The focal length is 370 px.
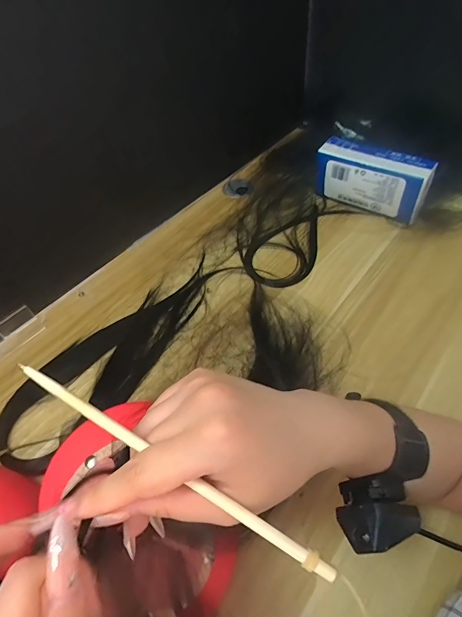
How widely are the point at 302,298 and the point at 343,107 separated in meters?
0.485

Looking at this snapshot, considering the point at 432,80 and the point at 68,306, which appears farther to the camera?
the point at 68,306

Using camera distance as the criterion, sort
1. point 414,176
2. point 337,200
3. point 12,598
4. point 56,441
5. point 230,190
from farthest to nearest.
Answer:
1. point 230,190
2. point 337,200
3. point 414,176
4. point 56,441
5. point 12,598

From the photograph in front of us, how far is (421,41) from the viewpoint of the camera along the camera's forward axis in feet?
1.360

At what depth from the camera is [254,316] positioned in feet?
1.677

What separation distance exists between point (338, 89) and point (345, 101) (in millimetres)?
26

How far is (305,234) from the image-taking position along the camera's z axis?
0.617 metres

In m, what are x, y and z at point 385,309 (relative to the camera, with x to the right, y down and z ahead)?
(0.216, 0.001, 0.512)

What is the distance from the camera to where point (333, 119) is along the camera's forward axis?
819mm

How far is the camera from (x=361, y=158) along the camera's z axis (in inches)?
23.01

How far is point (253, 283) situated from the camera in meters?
0.557

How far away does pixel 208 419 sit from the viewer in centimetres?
16.6

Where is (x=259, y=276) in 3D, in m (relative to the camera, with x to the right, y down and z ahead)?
(0.045, -0.050, 0.570)

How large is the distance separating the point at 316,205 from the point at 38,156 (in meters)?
0.699

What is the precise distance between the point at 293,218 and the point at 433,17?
322mm

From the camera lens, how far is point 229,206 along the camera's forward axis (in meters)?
0.683

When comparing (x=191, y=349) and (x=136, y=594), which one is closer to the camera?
(x=136, y=594)

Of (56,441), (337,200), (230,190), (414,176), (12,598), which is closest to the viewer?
(12,598)

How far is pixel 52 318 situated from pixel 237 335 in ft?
0.919

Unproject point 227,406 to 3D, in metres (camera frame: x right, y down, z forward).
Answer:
(-0.001, 0.047, 0.174)

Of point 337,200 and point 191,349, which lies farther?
point 337,200

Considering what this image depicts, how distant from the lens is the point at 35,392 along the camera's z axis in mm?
466

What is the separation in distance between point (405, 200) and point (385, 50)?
0.211 metres
